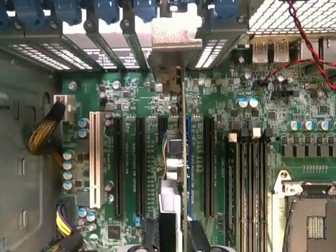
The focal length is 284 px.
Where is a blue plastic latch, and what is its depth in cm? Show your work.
Location: (107, 6)
Edges: (95, 9), (118, 5)
Size in the image = √((118 − 95)² + (9 − 5)²) = 23 px
Physical size ≈ 1.2 cm
Distance = focal length × physical size ÷ size in the image = 284 × 1.2 ÷ 23 = 14.8 cm
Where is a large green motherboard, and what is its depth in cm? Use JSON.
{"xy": [265, 104], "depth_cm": 25.7}
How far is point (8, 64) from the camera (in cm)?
19.0
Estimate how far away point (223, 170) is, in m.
0.26
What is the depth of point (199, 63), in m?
0.23
